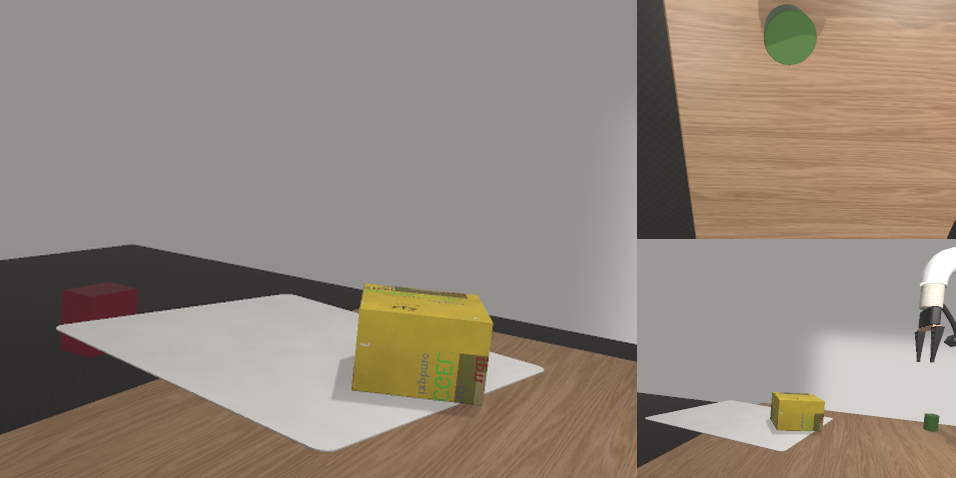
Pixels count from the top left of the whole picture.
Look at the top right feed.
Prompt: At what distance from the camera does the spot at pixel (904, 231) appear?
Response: 36.8 cm

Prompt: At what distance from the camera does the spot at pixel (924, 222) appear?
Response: 36.4 cm

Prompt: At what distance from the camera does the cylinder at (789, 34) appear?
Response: 19.4 cm

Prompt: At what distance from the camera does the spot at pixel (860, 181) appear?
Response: 32.0 cm

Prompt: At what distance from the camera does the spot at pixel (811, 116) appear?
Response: 27.3 cm

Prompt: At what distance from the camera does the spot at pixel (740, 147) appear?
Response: 28.2 cm

